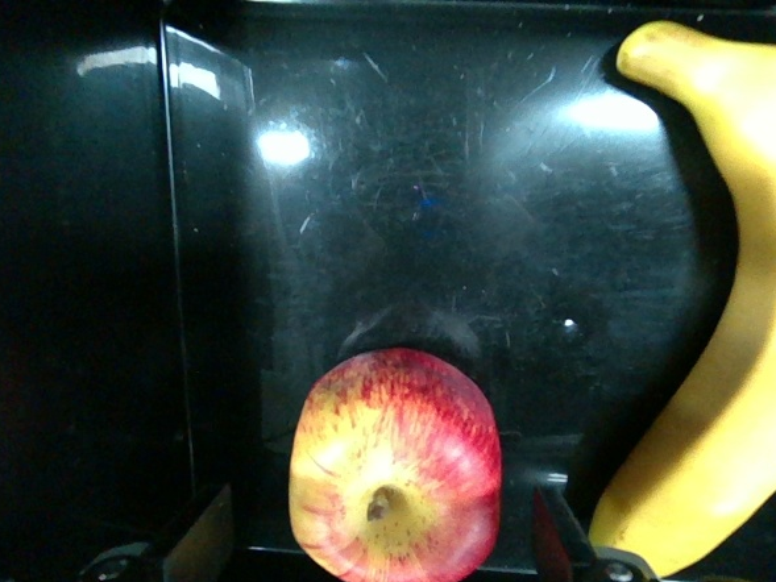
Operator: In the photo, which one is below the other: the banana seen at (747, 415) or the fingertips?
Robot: the fingertips
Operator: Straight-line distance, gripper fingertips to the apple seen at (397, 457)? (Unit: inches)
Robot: 1.5 in
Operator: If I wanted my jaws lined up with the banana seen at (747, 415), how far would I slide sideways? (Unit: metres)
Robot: 0.114 m right
